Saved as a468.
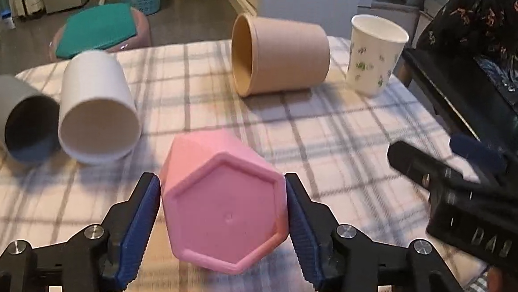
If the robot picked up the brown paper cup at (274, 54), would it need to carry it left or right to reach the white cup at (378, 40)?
right
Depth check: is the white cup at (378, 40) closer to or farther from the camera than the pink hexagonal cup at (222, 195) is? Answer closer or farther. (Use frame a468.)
farther
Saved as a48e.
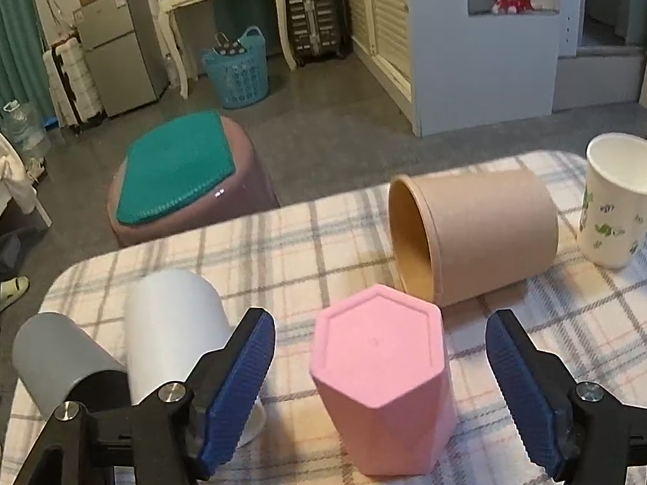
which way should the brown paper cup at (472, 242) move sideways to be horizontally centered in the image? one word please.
left
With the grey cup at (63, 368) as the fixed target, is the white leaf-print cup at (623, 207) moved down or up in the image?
down
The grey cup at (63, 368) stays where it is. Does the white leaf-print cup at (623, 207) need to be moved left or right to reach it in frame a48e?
left
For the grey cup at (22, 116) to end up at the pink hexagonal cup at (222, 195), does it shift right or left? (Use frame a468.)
right
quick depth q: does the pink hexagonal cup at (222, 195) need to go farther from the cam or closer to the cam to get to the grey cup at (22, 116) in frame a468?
farther
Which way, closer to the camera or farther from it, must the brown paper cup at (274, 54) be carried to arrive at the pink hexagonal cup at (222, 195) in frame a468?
closer
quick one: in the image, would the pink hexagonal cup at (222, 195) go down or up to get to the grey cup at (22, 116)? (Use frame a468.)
up
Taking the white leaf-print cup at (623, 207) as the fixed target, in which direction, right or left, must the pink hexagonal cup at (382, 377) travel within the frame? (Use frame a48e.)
right
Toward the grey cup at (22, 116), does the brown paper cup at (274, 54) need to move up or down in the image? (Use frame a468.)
down
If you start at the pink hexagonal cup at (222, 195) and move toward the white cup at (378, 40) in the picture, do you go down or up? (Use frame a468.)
up
